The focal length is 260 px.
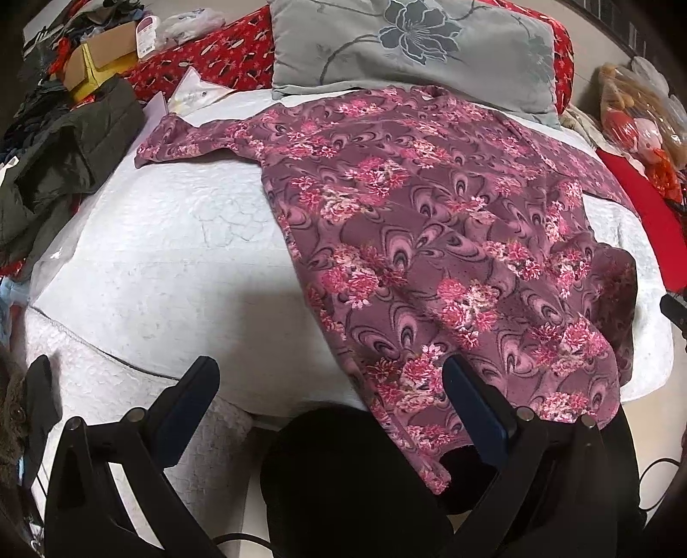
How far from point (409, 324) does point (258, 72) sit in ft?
2.22

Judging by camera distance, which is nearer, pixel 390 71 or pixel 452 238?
pixel 452 238

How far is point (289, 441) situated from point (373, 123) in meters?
0.35

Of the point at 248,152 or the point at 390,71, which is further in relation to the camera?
the point at 390,71

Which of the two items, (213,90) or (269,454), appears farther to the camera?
(213,90)

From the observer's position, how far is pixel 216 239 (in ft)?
0.78

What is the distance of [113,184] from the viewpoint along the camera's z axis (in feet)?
1.16

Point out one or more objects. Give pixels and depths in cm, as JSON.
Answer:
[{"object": "white quilted bed", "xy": [172, 258], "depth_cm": 24.2}, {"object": "red cushion", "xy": [206, 69], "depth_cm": 47.0}]

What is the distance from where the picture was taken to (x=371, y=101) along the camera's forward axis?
0.33m

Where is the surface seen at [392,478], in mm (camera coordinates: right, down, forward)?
(45, 144, 146)

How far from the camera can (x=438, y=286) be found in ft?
0.56

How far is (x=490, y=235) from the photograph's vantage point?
18.4 centimetres

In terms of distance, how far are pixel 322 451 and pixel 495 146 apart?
0.40 m

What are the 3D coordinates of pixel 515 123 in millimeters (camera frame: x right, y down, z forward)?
(312, -261, 302)

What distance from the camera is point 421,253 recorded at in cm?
17.8

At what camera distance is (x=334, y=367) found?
0.647 feet

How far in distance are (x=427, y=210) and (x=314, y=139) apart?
0.500 feet

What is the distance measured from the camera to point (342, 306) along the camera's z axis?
0.20 metres
